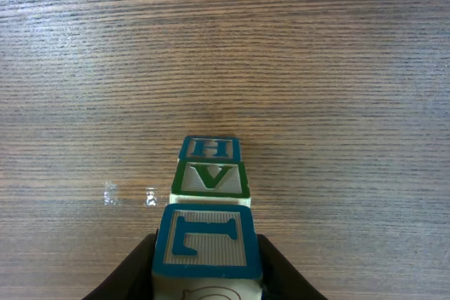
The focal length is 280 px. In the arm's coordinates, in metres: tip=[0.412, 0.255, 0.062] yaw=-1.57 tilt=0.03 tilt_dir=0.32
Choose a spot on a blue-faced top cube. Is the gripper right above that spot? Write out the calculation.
Blue-faced top cube: at (204, 236)
Spot straight below the gripper: (209, 158)
Offset right in the picture ≈ -0.001 m
Offset up in the picture ≈ 0.012 m, after correcting for the viewing angle (in raw pixels, the point is below the landing spot)
Picture right, in the arm's axes = (cos(yaw), sin(yaw)) = (cos(-1.57), sin(-1.57)) = (0.001, -1.000)
Picture up, in the arm's axes = (-sin(yaw), cos(yaw)) = (1.000, 0.001)
Move = offset right × picture right + offset up × picture up = -0.001 × (0.001, -1.000) + 0.012 × (1.000, 0.001) = (0.012, 0.001) m
New position = tip + move = (0.412, 0.255) + (0.012, 0.001) = (0.424, 0.256) m
Distance to move = √(0.012² + 0.001²) = 0.012 m
Lined up (within 0.02 m)? 0.012 < 0.02, so yes
